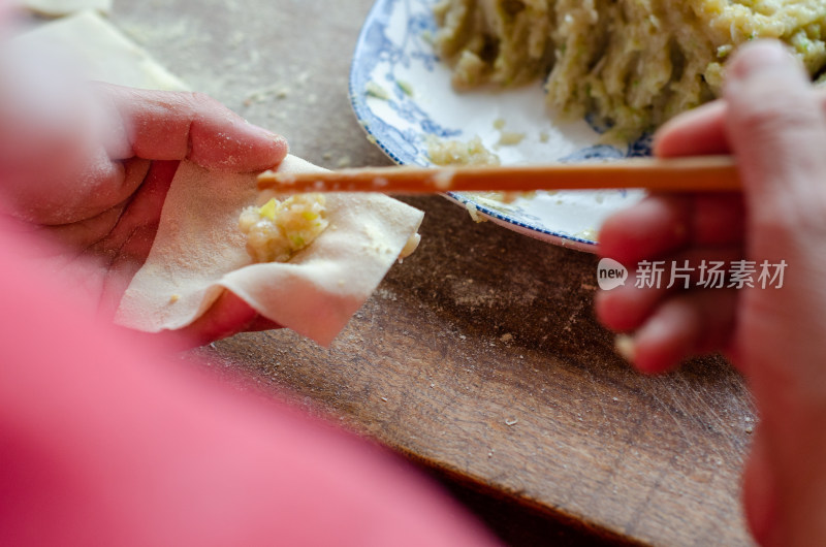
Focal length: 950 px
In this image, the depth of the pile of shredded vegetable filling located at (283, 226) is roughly 34 cm.
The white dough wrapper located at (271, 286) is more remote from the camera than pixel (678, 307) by 5 cm.
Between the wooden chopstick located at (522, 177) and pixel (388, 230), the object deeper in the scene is pixel (388, 230).
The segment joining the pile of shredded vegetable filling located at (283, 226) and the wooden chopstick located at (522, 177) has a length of 10 cm.
